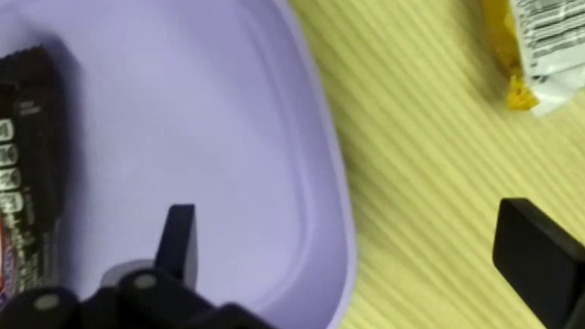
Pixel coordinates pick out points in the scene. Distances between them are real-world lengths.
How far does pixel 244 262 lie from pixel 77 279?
75mm

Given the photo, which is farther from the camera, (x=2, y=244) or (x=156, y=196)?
(x=156, y=196)

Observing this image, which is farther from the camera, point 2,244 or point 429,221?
point 429,221

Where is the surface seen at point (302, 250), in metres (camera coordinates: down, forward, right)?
(0.035, 0.231, 0.004)

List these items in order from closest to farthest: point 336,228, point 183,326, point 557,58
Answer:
point 183,326 → point 557,58 → point 336,228

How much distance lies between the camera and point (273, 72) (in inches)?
8.09

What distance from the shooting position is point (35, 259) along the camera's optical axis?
0.20m

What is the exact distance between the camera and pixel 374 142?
0.22m

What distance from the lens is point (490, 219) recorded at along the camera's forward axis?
23.0 centimetres

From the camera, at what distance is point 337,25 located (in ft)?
0.67

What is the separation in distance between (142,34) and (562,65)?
0.14m

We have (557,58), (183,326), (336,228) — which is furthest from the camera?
(336,228)

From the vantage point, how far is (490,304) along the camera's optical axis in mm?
243

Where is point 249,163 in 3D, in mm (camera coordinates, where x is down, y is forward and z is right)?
(0, 219, -17)

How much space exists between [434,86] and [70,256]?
0.17 meters

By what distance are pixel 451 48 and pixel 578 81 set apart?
4.3 cm

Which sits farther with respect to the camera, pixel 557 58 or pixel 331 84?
pixel 331 84

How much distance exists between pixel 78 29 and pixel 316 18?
0.09m

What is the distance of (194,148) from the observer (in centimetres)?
21.7

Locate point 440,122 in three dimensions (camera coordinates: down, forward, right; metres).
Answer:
(-0.016, 0.216, 0.056)

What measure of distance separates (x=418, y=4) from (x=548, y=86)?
0.169 ft

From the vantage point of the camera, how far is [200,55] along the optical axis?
0.673 feet

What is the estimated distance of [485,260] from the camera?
9.30 inches
